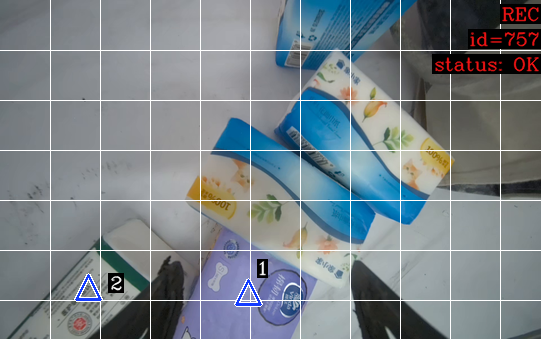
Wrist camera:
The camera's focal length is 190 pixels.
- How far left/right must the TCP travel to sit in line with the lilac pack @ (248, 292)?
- Left 17 mm.
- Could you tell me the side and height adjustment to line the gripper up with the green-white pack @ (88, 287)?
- Left 144 mm, down 63 mm.
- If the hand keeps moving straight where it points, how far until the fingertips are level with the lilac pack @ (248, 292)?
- 38 mm.
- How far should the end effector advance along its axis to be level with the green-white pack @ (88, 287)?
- 32 mm.
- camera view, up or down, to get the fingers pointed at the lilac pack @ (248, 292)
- Down.
